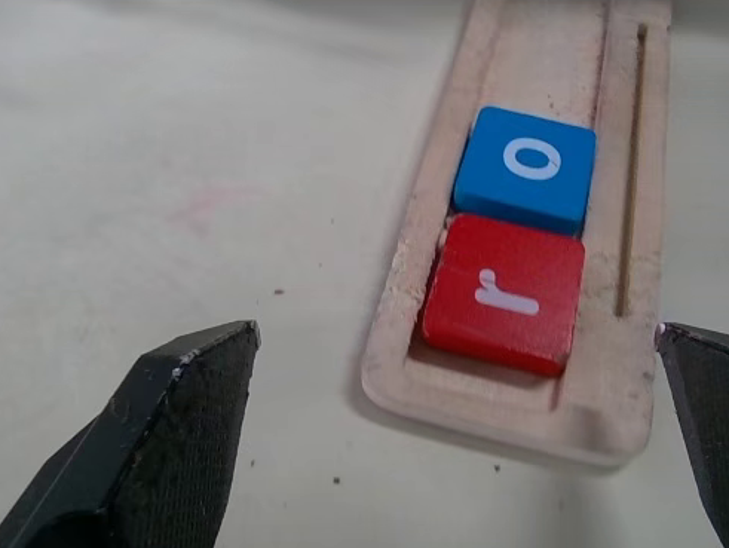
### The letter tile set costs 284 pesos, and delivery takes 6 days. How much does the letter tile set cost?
The letter tile set costs 284 pesos.

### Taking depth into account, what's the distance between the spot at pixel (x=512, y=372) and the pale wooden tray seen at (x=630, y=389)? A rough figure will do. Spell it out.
Twenty-five millimetres

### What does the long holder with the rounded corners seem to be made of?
Pale wood

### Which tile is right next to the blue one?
The red tile

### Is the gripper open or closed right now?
The gripper is open, with its two fingers spread apart.

